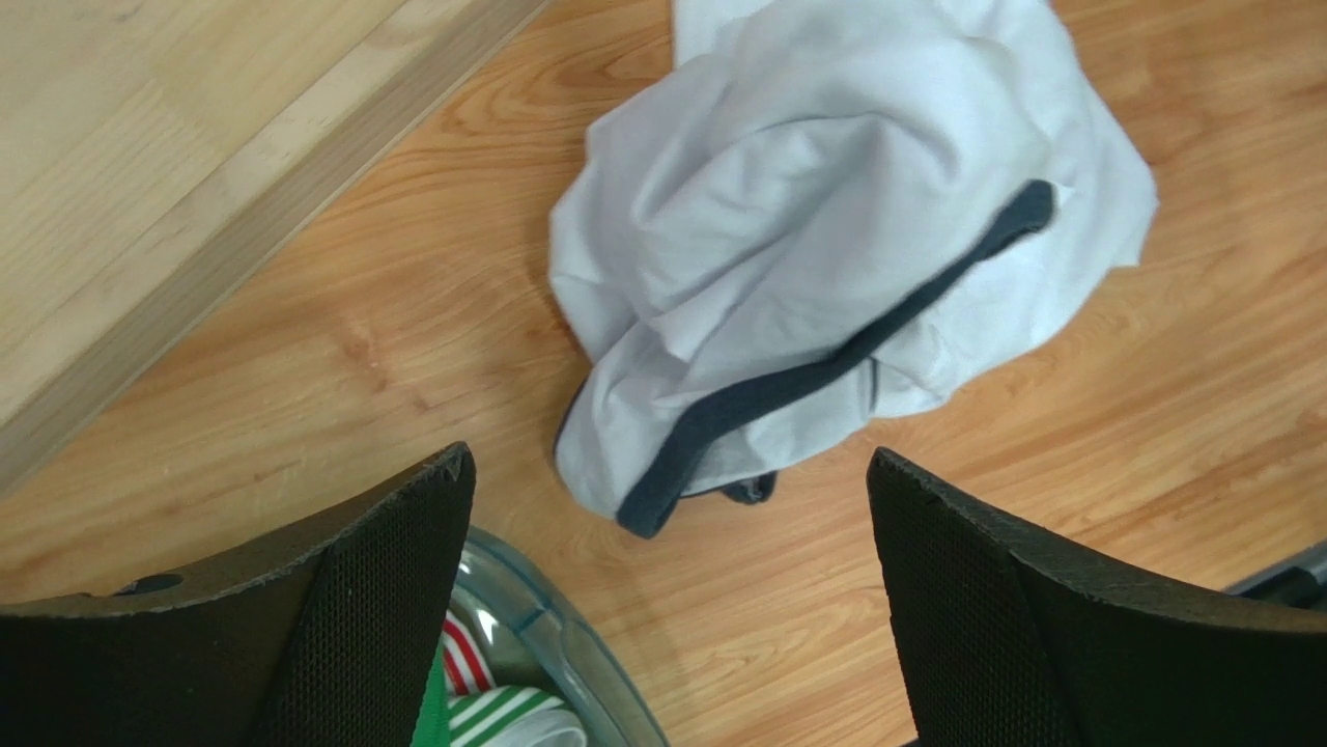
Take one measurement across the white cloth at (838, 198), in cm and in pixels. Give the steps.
Real size ~ 27.9 cm
Opposite edges: (553, 289), (1108, 113)
Apparent size = sqrt((1108 - 553)**2 + (289 - 113)**2) = 582 px
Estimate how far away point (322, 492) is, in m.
0.300
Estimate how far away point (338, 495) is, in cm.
30.2
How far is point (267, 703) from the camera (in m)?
0.074
